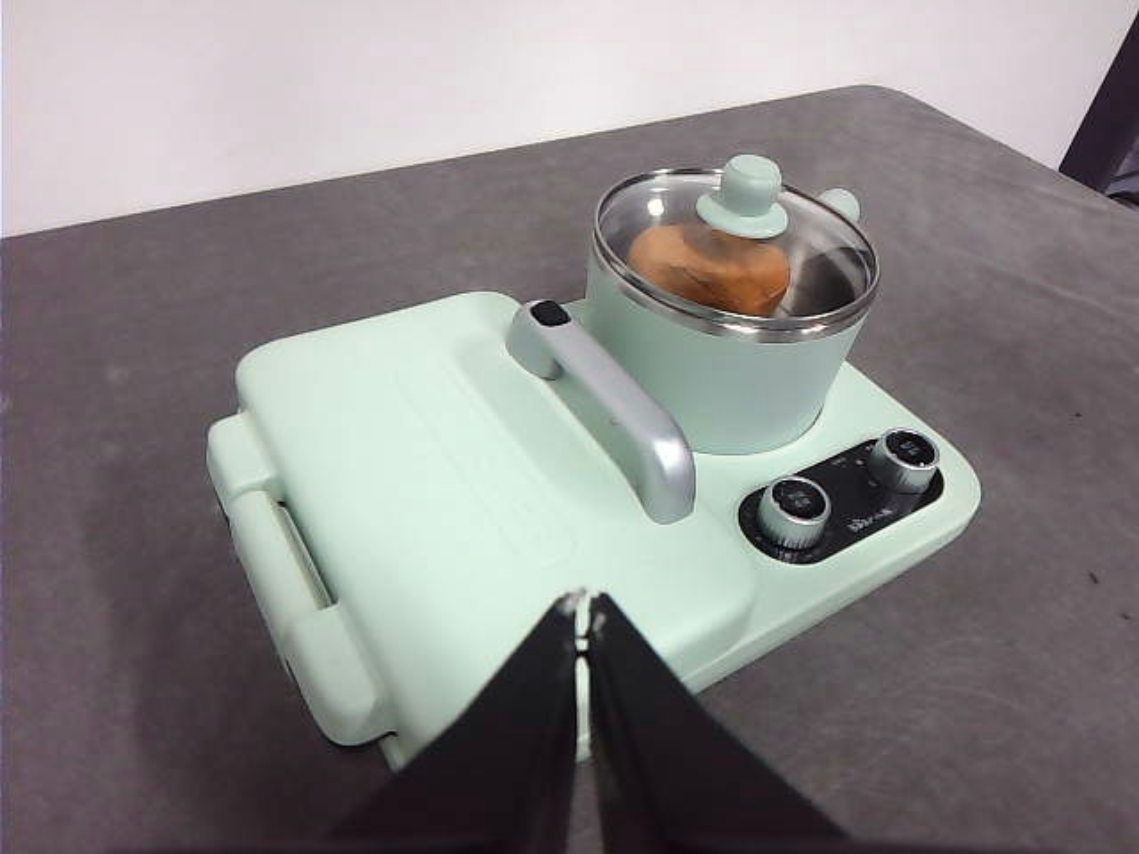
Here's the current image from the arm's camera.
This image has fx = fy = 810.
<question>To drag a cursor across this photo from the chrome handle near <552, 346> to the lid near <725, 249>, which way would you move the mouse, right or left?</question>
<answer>right</answer>
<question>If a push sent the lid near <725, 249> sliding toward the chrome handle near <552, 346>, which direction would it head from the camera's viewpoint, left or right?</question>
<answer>left</answer>
